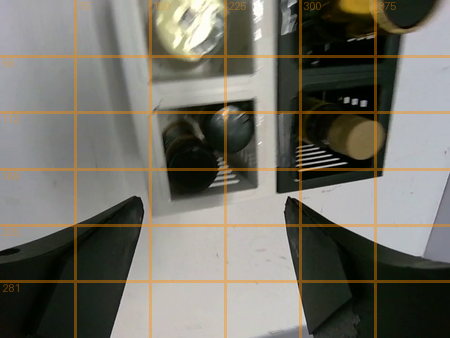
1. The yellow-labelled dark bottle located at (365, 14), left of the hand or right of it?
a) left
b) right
b
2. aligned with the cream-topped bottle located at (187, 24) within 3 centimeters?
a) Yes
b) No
b
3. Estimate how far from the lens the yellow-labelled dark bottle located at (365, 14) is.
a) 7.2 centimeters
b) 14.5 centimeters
b
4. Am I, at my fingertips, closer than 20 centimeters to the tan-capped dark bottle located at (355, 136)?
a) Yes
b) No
a
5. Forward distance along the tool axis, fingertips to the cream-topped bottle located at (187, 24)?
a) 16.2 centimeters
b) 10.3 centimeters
b
